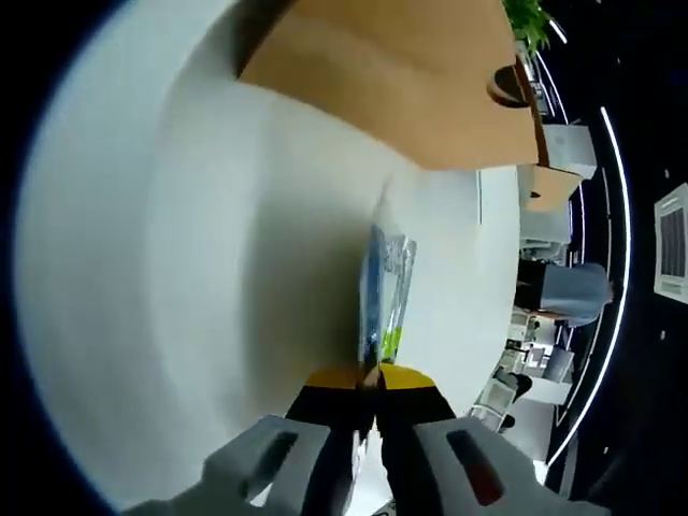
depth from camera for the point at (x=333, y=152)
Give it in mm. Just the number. 111
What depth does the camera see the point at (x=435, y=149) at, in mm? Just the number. 134
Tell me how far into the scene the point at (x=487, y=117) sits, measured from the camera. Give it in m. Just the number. 0.082
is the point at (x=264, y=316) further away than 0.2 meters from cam no
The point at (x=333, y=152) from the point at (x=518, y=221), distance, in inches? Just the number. 35.2
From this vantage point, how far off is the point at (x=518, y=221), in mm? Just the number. 727
